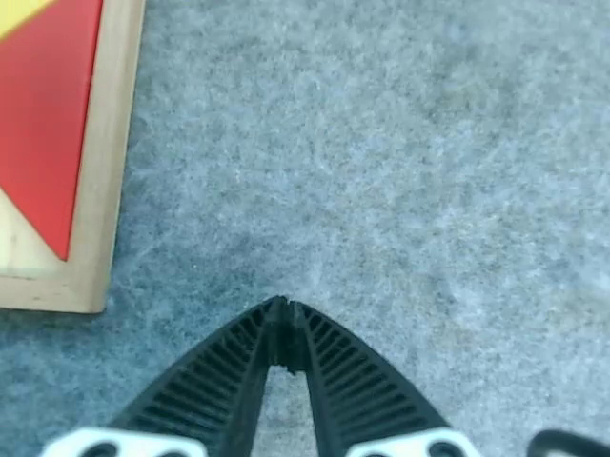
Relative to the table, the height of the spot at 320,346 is 0.032 meters.
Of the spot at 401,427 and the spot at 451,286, the spot at 401,427 is higher.
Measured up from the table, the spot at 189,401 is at 0.048 meters.
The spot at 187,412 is 0.050 meters above the table.
